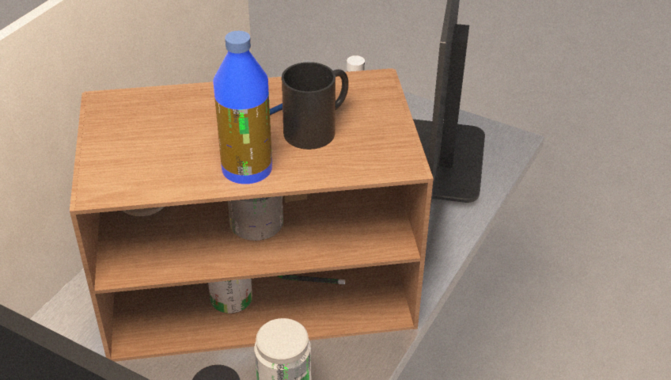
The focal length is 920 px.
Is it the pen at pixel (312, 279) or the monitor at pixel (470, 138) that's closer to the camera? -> pen
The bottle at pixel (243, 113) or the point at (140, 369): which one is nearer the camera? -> bottle at pixel (243, 113)
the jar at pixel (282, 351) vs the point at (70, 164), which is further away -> point at (70, 164)
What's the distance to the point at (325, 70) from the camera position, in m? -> 1.25
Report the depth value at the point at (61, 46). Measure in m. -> 1.50
